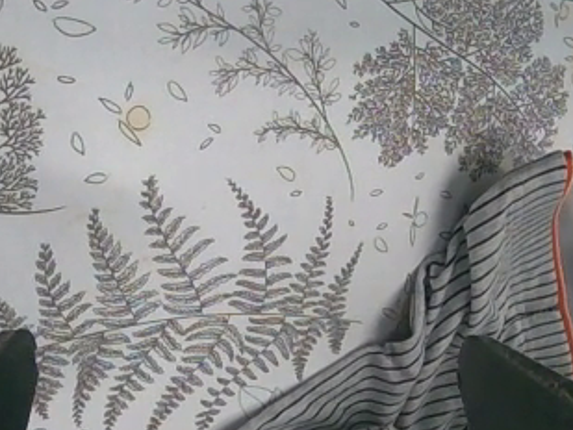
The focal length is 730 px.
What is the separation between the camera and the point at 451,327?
306 mm

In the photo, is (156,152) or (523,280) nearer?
(156,152)

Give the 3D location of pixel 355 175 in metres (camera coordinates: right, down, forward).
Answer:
(0.025, -0.014, 0.268)

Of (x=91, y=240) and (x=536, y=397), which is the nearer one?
(x=536, y=397)

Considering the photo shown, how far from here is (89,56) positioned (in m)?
0.198

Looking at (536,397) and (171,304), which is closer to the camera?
(536,397)

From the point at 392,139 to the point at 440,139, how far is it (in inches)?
0.97

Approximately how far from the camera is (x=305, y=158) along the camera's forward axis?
25.2 cm

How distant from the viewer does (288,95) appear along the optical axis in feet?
0.784

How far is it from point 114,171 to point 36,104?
3.1 centimetres

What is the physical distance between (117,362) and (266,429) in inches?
2.92

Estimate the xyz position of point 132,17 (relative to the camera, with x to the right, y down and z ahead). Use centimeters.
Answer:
(-4.2, -5.4, 20.1)

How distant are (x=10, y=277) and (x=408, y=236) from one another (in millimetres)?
157

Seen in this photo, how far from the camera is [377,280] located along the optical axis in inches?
11.61

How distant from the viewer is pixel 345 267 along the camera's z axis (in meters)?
0.282

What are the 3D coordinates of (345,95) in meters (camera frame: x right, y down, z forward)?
(0.020, -0.040, 0.252)

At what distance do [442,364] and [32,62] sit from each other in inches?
8.72

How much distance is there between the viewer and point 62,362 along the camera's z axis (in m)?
0.227

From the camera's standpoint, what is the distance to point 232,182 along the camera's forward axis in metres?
0.239

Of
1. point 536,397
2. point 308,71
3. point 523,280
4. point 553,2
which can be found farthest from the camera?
point 523,280

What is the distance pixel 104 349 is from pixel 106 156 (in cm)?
6.5

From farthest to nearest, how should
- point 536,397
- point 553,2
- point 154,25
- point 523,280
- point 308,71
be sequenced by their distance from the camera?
point 523,280 → point 553,2 → point 308,71 → point 154,25 → point 536,397

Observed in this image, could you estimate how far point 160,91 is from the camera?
21.4cm
